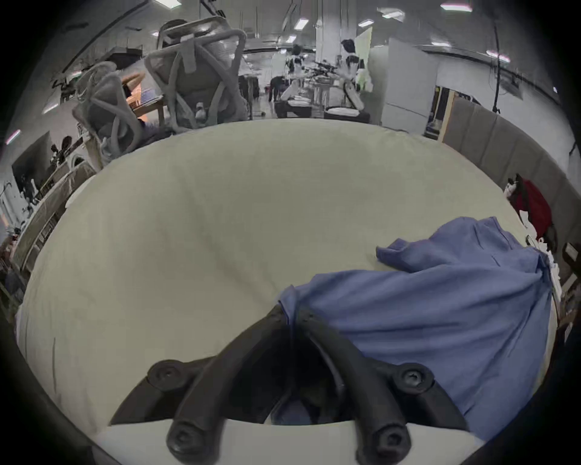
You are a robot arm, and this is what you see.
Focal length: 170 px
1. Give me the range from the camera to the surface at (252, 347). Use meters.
It's roughly 0.066m from the lens.
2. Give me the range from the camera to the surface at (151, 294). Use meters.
It's roughly 0.121m from the lens.
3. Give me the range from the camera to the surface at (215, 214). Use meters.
It's roughly 0.195m from the lens.
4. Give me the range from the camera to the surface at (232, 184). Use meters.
It's roughly 0.241m from the lens.
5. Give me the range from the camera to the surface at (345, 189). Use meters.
It's roughly 0.235m from the lens.
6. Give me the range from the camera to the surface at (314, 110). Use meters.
It's roughly 2.905m from the lens.
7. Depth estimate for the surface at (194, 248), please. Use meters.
The depth is 0.159m.
